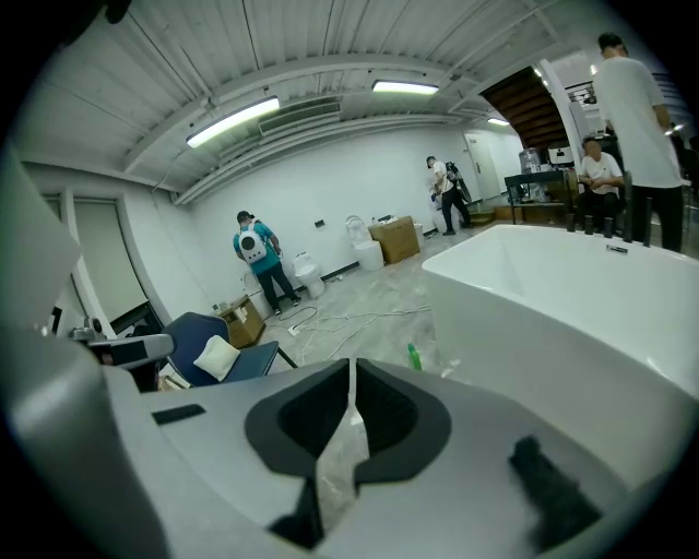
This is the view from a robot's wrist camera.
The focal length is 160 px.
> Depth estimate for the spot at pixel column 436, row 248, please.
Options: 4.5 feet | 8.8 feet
8.8 feet
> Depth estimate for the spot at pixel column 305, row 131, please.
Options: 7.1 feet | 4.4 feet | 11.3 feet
7.1 feet
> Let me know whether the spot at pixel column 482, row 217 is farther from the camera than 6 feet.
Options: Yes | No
Yes
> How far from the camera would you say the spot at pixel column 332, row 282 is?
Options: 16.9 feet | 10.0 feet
10.0 feet
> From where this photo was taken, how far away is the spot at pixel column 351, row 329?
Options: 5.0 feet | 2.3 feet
5.0 feet
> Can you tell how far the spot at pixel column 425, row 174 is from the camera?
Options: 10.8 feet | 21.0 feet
10.8 feet
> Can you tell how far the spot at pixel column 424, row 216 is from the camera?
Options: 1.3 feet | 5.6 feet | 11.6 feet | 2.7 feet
11.6 feet
